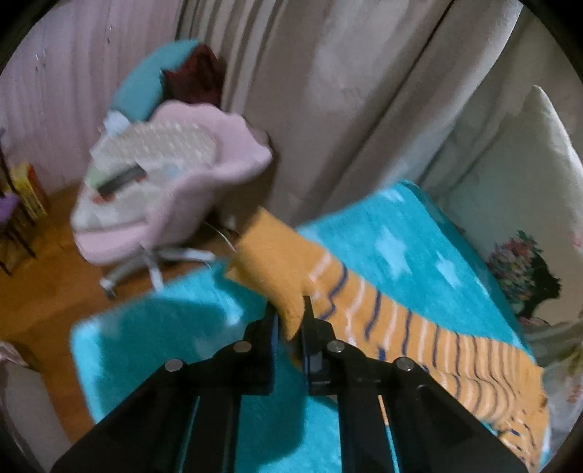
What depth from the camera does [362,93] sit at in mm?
299

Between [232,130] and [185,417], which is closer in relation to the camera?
[185,417]

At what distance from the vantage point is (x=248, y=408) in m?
0.107

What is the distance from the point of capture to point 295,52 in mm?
352

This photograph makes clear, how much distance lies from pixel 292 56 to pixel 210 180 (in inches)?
13.12

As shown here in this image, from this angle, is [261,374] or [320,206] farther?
[320,206]

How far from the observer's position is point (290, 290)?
0.115m

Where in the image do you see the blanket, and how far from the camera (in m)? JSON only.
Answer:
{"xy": [419, 233], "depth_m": 0.269}

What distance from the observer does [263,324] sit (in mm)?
93

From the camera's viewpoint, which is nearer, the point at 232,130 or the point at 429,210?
the point at 429,210

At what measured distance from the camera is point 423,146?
0.267 m

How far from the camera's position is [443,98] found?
20.5 centimetres

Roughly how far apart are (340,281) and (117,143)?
2.685 ft

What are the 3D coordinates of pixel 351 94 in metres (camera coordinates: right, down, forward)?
(0.110, -0.259, 0.316)

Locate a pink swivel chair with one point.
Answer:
[168, 186]

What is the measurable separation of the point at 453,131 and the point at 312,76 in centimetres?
28.2

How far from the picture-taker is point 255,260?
0.412 ft

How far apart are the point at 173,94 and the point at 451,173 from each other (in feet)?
3.054

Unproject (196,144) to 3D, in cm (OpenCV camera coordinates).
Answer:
(-27.7, -29.7, 58.9)
